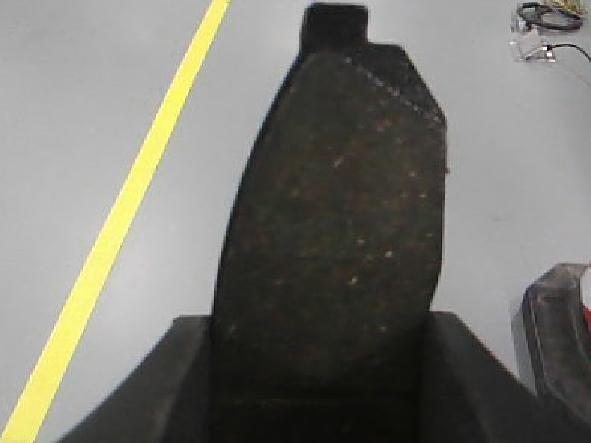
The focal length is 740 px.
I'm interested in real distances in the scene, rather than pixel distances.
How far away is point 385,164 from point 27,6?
245.3cm

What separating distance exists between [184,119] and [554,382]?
3.576ft

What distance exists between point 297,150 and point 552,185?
67.39 inches

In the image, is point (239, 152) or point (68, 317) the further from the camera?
point (239, 152)

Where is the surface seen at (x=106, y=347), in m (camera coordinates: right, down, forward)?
(-0.339, 0.226, 1.362)

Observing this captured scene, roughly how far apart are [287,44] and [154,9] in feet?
1.55

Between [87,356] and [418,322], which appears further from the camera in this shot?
[87,356]

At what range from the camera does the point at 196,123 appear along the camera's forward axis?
1.87 metres

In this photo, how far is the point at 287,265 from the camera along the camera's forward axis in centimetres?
11.7

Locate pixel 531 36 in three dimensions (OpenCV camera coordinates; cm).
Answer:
(71.7, -56.2, 222.0)

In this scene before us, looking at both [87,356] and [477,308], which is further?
[477,308]

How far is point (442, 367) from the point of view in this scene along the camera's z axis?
0.353 feet

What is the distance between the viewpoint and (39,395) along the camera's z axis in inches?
50.57

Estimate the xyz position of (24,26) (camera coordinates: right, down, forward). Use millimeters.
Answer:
(-809, -586, 2230)

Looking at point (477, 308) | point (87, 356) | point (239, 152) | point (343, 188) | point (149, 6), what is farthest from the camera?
point (149, 6)

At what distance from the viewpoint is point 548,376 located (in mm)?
1268

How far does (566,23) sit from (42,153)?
1.58 m

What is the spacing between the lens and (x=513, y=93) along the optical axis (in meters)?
2.00

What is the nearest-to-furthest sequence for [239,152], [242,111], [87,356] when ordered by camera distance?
[87,356], [239,152], [242,111]

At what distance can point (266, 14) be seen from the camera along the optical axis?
2.31 metres

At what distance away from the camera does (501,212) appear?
1.65 m

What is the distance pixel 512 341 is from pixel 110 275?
2.564ft

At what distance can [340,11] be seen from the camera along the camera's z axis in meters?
0.12
